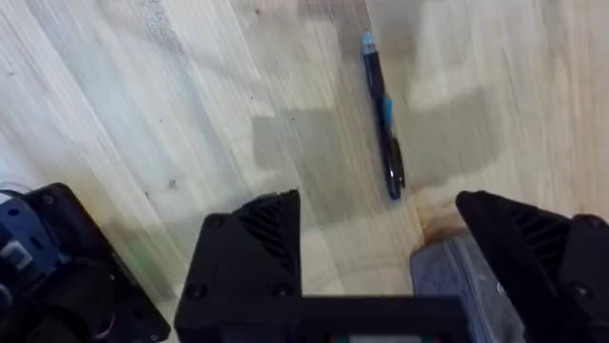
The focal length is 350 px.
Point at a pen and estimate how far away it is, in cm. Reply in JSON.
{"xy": [382, 101], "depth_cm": 27.5}
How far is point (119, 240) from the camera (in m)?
0.334
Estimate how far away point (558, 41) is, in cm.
26.3
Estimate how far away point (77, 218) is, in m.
0.314
